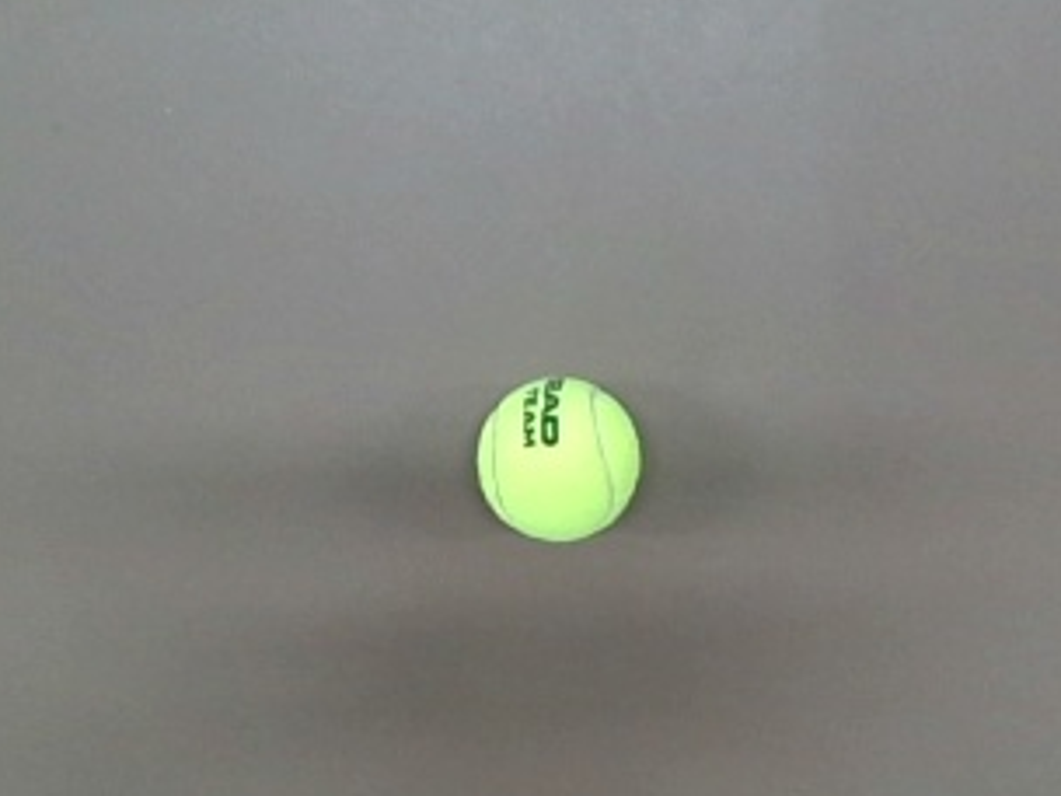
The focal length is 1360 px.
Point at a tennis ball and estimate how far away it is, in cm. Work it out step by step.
Pixel: (553, 462)
Edge pixels: (476, 460), (643, 460)
Apparent size = 643 − 476 = 167 px
True size ≈ 6.5 cm
Depth = focal length × true size ÷ apparent size = 1360 × 6.5 ÷ 167 = 52.9 cm
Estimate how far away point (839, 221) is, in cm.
56.9
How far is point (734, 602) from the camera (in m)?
0.594
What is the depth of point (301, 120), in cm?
55.6
